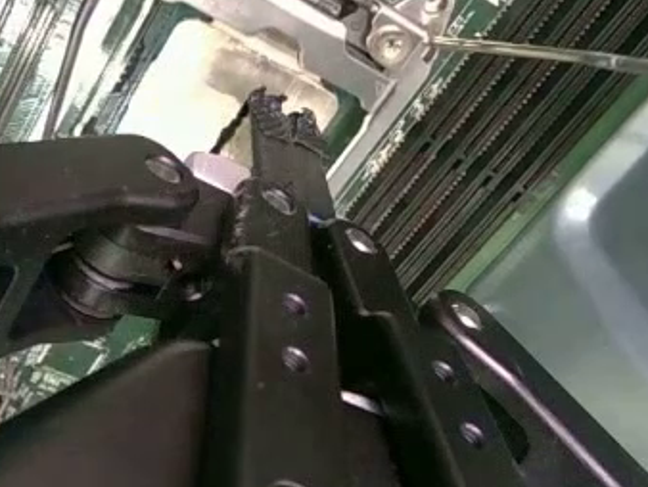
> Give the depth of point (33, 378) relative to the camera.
About 22.3 cm.
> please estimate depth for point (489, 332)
Its depth is about 12.3 cm.
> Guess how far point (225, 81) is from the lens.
Maybe 16.8 cm.
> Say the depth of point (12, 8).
It's 15.6 cm away.
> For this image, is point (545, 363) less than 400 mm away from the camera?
Yes.
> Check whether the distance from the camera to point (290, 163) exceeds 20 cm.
No.
